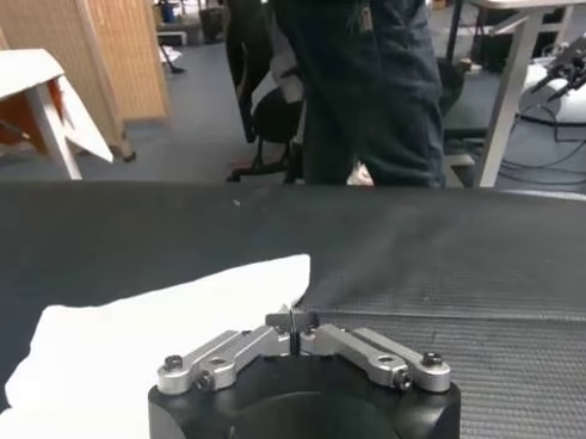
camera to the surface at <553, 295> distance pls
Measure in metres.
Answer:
0.241m
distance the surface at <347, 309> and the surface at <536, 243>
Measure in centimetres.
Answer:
14.3cm
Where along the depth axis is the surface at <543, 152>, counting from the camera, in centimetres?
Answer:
196.3cm
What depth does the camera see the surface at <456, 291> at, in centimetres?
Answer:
24.6cm
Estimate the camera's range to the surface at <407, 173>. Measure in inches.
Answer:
37.2in
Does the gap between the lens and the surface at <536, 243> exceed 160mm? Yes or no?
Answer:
yes
